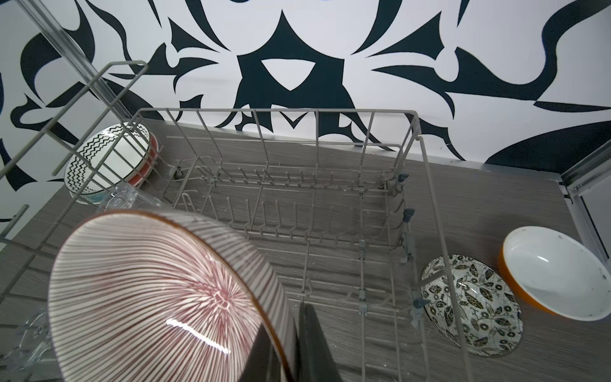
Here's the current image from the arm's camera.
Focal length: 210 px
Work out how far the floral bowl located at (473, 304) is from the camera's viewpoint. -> About 30.9 cm
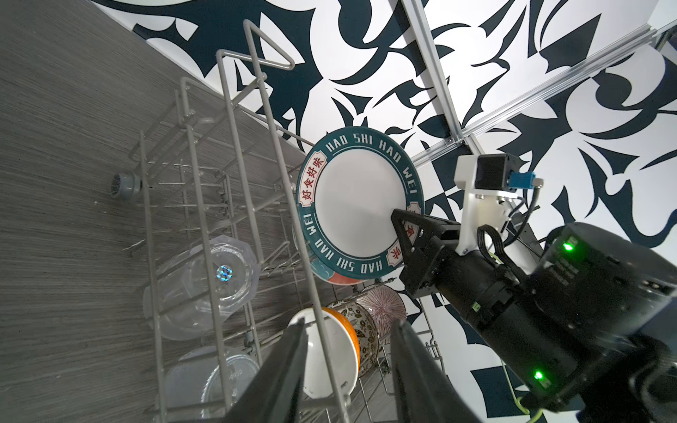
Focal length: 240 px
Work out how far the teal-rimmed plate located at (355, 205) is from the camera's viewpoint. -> About 34.7 cm
